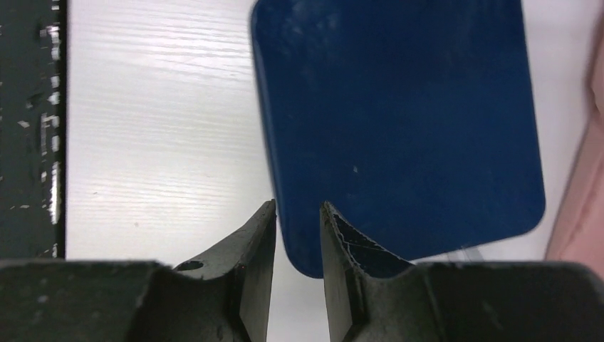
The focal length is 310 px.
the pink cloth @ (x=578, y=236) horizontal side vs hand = right
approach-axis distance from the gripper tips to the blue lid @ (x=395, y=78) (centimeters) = 11.6
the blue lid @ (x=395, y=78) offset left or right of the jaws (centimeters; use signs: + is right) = 7.2
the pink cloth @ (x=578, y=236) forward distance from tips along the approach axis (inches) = 1.9
